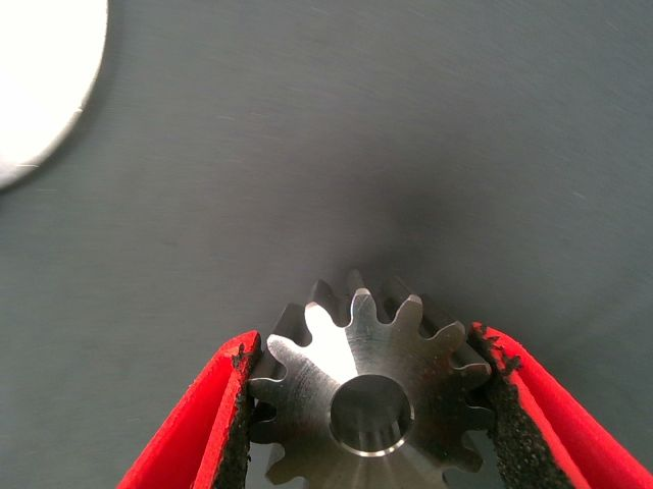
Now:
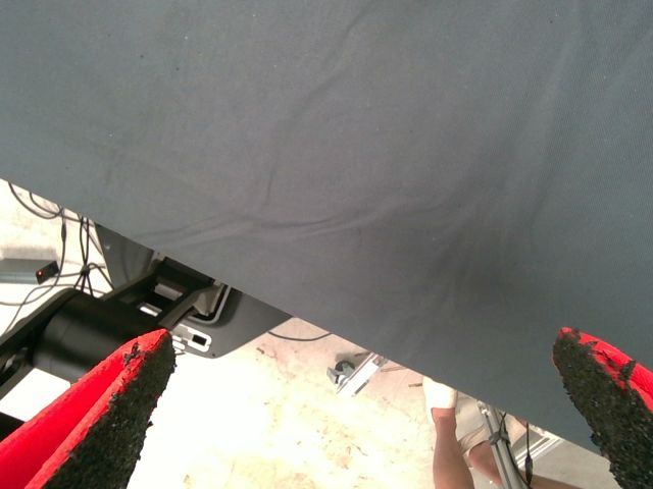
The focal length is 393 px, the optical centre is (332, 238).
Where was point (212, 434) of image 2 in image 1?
out of view
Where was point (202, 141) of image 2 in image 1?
out of view
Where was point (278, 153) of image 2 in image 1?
out of view
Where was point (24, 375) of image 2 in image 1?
out of view
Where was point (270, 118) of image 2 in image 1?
out of view
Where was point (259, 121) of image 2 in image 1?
out of view
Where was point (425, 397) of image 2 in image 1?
out of view
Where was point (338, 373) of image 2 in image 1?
out of view
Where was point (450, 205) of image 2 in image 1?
out of view
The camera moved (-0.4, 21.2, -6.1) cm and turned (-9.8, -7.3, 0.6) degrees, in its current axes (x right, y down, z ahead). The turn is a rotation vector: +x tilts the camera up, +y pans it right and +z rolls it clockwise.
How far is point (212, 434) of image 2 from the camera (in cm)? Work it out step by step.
Match in image 1: out of view, so can't triangulate
Estimated depth: about 158.5 cm
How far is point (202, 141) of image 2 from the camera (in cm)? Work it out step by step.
Match in image 1: out of view, so can't triangulate
Estimated depth: about 29.3 cm
